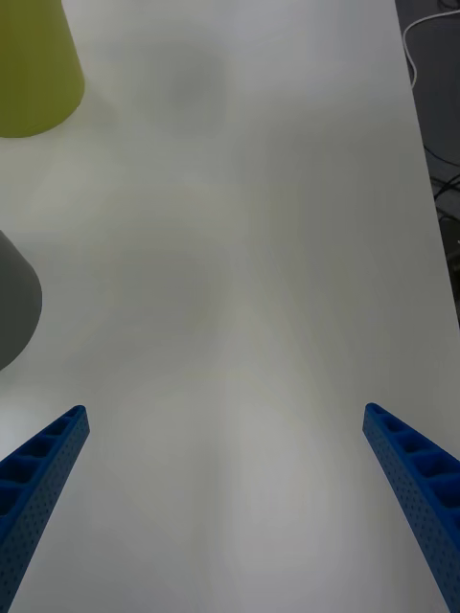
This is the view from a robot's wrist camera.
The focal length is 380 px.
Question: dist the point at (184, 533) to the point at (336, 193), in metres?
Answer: 0.385 m.

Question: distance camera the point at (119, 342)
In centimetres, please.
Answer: 38.4 cm.

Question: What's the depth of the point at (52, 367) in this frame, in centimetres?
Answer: 37.9 cm.

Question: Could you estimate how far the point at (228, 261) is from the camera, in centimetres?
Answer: 41.0 cm.

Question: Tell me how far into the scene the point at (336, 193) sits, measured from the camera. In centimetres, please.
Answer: 43.5 cm.

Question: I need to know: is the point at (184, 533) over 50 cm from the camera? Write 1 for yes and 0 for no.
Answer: 0

